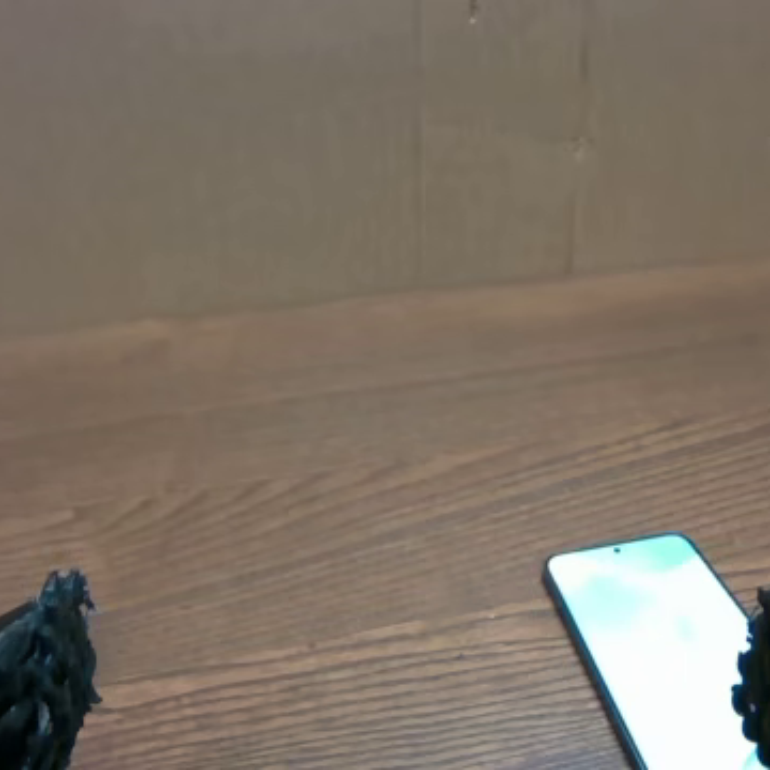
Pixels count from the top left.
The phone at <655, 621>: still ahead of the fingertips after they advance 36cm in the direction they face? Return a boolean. False
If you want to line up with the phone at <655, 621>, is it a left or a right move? My answer: right.
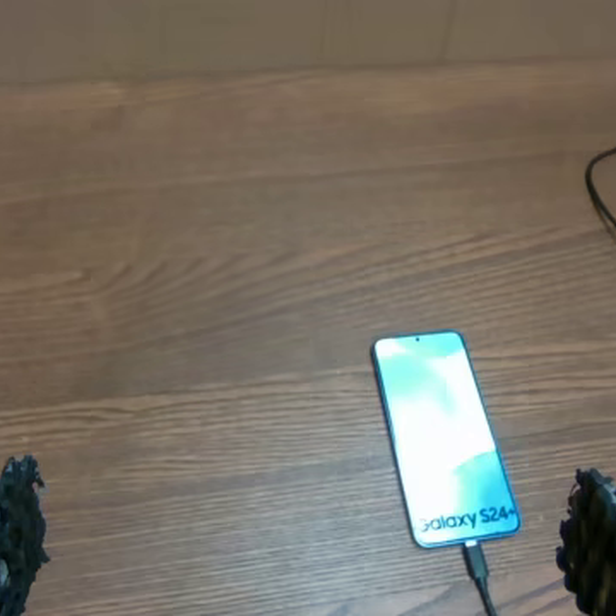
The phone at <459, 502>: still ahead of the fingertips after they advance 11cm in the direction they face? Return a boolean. True
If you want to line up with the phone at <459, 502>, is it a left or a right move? My answer: right.
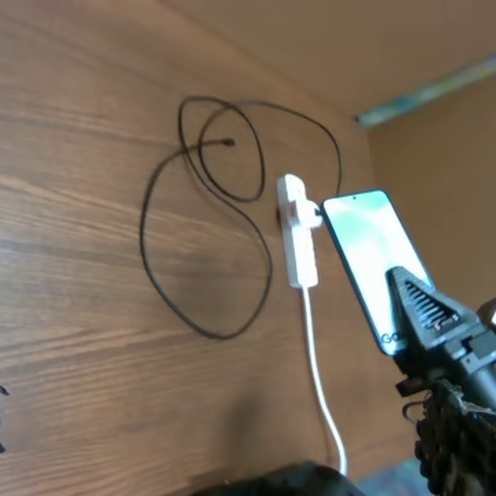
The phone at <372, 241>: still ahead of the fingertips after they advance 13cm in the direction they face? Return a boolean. True
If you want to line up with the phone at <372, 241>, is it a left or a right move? My answer: right.
